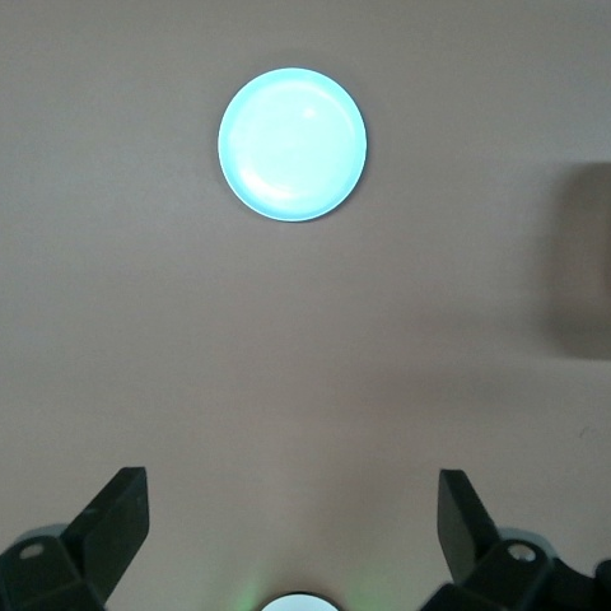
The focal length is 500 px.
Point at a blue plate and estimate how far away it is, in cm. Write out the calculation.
Location: (292, 139)
Edge pixels: (292, 68), (292, 220)
Size in the image = 220 - 68 = 152 px
Physical size ≈ 18.6 cm
Depth = focal length · physical size / size in the image = 500 · 18.6 / 152 = 61.2 cm
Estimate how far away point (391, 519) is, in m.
0.702
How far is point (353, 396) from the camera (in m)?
0.677
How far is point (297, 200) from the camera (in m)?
0.632
